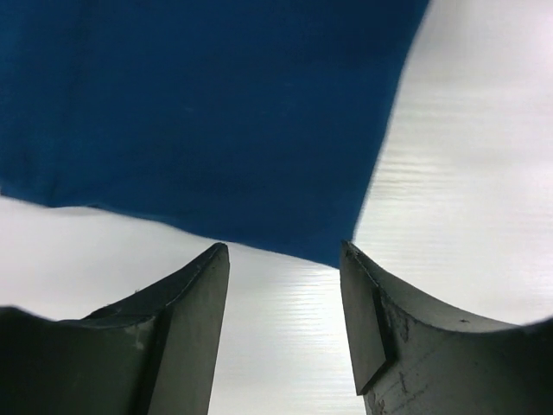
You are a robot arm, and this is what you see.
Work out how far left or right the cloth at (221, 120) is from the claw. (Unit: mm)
38mm to the left
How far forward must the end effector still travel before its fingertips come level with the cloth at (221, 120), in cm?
9.0cm
